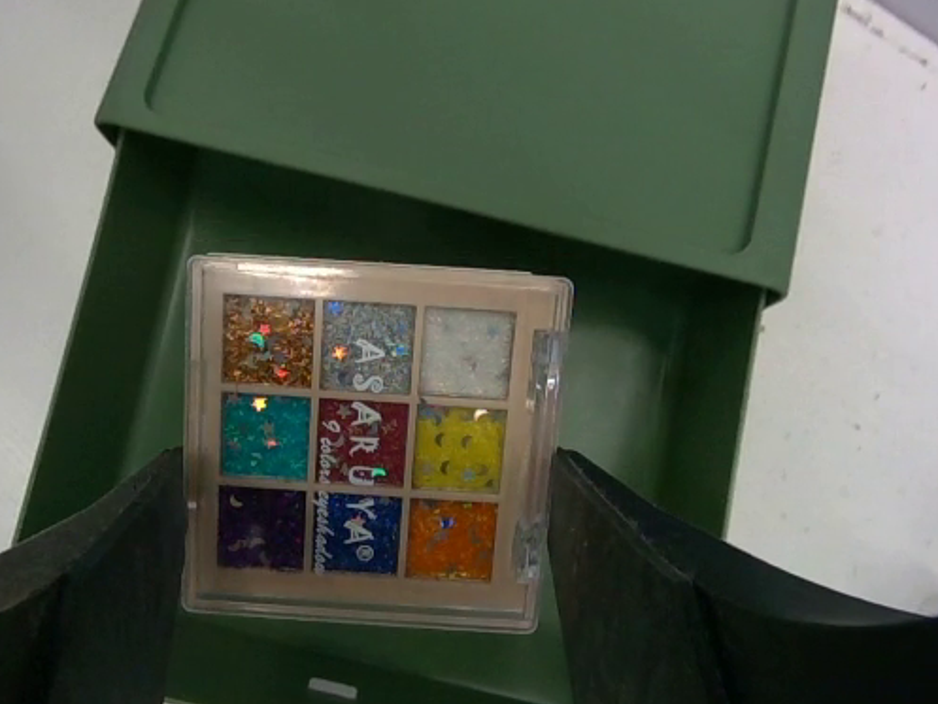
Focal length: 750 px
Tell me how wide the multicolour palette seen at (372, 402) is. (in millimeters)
68 millimeters
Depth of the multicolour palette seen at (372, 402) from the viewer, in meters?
0.137 meters
